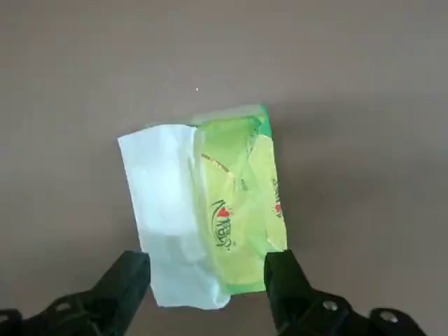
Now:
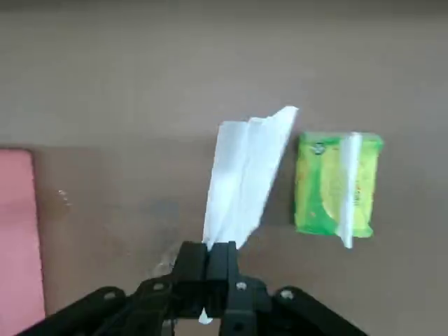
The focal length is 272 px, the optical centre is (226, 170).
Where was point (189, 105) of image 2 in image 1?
out of view
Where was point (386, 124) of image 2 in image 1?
[285, 84]
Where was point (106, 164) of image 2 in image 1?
out of view
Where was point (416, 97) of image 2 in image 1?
[323, 30]
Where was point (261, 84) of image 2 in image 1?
[66, 59]
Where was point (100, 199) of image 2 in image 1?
out of view
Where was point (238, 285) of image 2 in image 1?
on the gripper
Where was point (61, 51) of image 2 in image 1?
out of view
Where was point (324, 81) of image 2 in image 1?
[166, 33]
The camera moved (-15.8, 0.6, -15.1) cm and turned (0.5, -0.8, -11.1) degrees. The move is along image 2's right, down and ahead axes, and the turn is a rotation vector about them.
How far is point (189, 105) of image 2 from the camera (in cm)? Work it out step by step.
Same point in image 1: out of view, so can't triangulate
Estimated depth ≈ 38.6 cm
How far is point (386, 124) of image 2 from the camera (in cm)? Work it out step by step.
Same point in image 1: (285, 84)
Lens distortion: small
Without the rotation = (285, 84) rotated by (-0.5, 0.8, 11.1) degrees = (304, 100)
Disparity in x = 304 − 386 = -82 px
Pixels from centre = 304 − 226 = 78 px
Depth = (focal length × move right − pixels from centre × move ahead) ÷ disparity = (272 × (-15.8) − 78 × (-15.1)) ÷ (-82) = (-4297.6 − (-1177.8)) ÷ (-82) = -3119.8 ÷ (-82) = 38.0 cm
